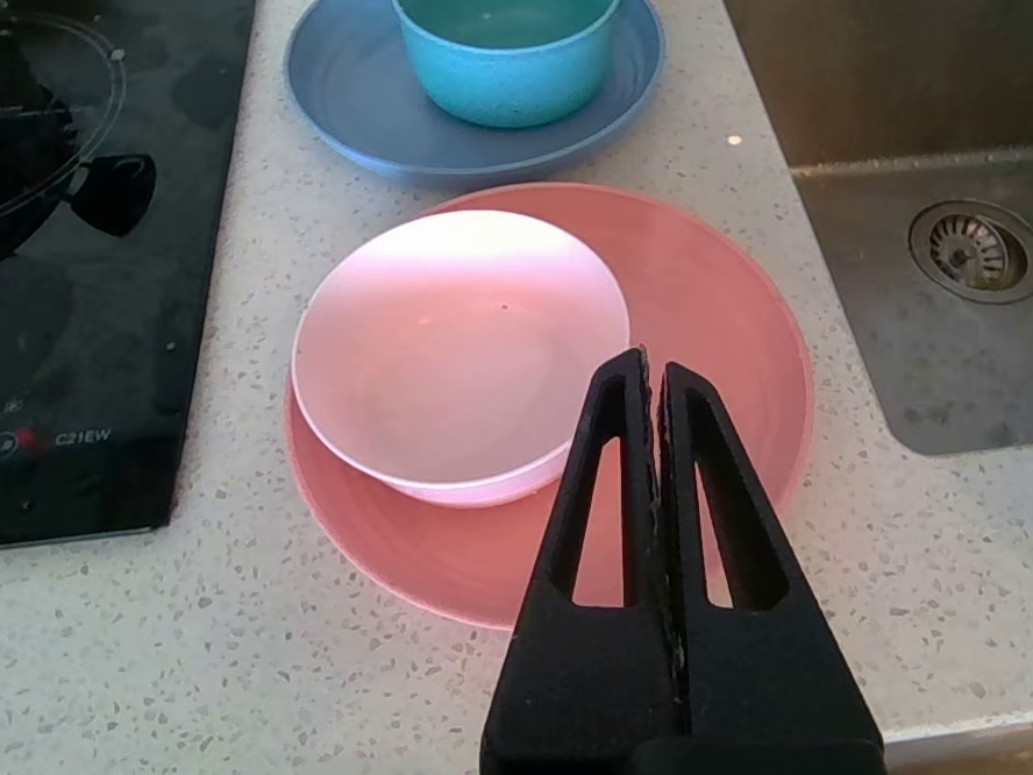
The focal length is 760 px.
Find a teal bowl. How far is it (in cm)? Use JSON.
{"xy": [462, 22], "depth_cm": 43.7}
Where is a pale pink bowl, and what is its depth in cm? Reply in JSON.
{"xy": [462, 325], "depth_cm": 32.9}
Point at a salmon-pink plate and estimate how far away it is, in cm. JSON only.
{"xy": [442, 554], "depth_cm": 28.6}
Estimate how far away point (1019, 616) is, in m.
0.281
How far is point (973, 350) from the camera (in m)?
0.598
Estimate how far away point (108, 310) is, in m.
0.355
